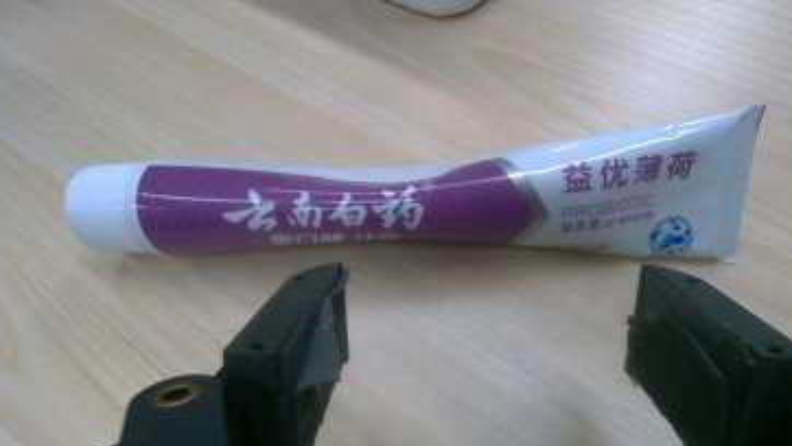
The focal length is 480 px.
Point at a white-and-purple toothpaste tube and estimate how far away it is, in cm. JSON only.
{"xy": [421, 202], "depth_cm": 12.6}
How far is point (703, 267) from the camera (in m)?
0.147
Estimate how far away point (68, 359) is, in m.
0.138
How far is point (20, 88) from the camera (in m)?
0.200
